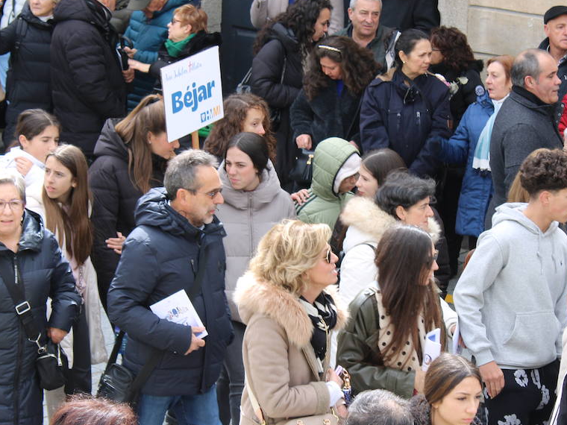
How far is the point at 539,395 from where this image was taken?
12544mm

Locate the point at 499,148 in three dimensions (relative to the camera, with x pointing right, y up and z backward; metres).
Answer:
(1.30, 0.39, -15.88)

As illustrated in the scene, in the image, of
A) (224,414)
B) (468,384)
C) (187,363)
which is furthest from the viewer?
(224,414)

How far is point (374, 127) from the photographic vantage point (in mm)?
18061

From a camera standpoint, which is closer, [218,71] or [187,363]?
[187,363]

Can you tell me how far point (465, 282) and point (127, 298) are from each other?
1.61 meters

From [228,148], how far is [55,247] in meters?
2.09

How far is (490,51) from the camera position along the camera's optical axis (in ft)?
71.5

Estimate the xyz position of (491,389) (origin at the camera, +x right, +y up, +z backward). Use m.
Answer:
(0.97, -0.82, -12.30)

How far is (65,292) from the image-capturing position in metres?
12.6

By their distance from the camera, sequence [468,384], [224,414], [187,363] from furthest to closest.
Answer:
[224,414]
[187,363]
[468,384]

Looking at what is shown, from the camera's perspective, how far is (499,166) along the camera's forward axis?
52.5ft

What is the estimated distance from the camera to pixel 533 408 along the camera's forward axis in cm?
1256

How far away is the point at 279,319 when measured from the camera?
10921 millimetres

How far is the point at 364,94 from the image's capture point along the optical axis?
1822cm

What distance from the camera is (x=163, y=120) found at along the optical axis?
1519 cm

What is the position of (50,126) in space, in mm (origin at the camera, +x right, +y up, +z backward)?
(-1344, 497, -15284)

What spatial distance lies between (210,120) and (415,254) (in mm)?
5342

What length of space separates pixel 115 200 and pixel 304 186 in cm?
353

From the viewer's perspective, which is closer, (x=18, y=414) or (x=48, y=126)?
(x=18, y=414)

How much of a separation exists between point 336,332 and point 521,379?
1.11 m

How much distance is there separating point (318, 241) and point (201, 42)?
10.2m

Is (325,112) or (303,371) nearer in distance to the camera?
(303,371)
